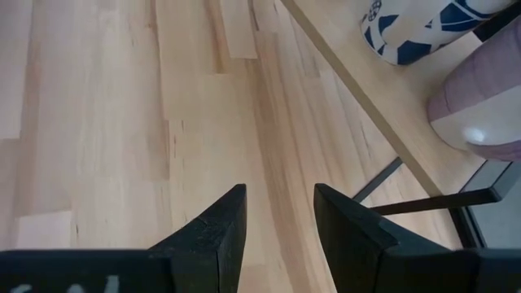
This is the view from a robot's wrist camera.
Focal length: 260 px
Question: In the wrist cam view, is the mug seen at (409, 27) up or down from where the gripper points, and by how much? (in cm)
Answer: Up 7.2 cm.

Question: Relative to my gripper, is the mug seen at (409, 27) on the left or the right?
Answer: Right.

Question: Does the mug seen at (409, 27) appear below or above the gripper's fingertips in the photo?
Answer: Above.

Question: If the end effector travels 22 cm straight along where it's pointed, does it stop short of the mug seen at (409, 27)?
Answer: No.

